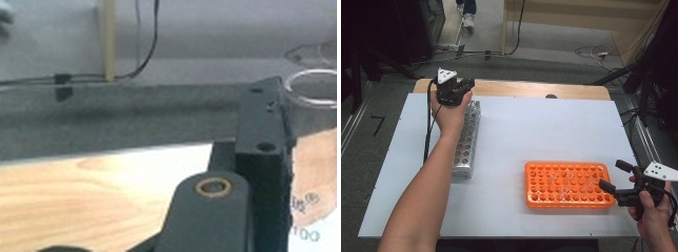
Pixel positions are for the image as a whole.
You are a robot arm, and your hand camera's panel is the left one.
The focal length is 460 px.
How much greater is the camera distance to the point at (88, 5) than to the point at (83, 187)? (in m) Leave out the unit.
1.73
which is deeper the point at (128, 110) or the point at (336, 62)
point at (336, 62)
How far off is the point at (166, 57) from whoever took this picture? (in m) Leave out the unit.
1.75
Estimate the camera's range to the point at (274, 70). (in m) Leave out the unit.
1.73
